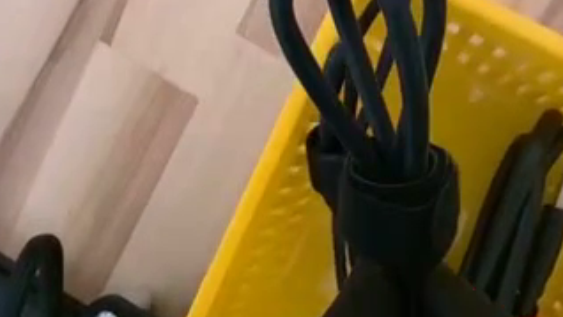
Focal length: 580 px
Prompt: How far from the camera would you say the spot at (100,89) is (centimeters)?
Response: ~24.2 centimeters.

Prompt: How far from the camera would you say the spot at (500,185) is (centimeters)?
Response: ~17.8 centimeters.

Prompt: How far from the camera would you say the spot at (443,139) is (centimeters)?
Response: ~20.5 centimeters.

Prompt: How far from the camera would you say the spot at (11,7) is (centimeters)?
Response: ~24.6 centimeters.

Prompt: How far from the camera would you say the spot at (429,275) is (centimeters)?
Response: ~9.3 centimeters.

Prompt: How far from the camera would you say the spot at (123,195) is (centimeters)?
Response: ~24.7 centimeters.

